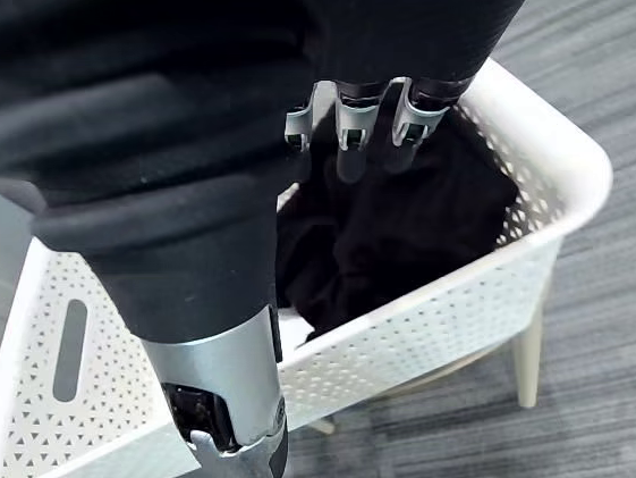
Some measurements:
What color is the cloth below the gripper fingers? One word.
Black
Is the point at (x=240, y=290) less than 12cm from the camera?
Yes
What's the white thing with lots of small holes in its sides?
It's a plastic basket.
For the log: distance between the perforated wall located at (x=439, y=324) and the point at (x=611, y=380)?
51.4cm
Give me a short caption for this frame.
Robot hand over a laundry basket
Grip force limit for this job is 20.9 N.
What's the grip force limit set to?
The grip force limit is 20.9 N.
